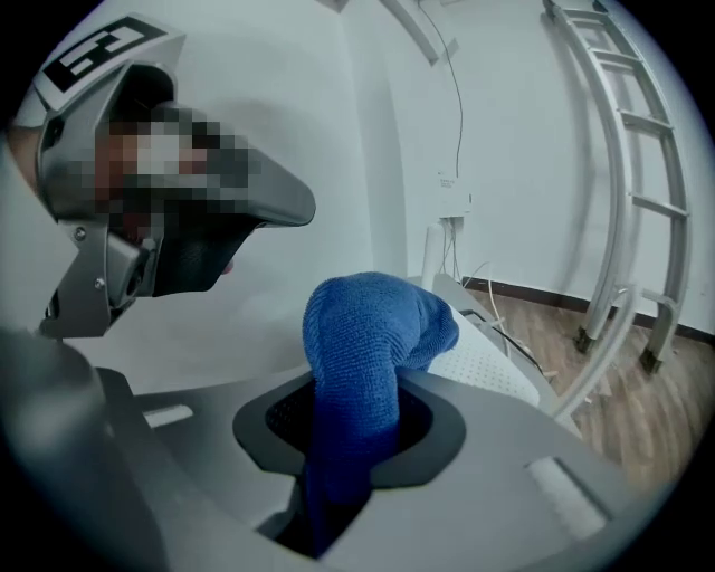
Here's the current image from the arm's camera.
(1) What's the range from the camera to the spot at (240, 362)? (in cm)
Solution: Approximately 28.3 cm
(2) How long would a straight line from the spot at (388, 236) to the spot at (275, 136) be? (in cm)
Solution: Approximately 35.5 cm
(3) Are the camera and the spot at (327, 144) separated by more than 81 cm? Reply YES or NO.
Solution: NO
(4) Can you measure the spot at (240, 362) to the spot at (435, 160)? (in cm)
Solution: Approximately 87.6 cm
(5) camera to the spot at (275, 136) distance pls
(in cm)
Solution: Approximately 25.1 cm
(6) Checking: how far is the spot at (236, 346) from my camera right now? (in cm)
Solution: Approximately 27.4 cm
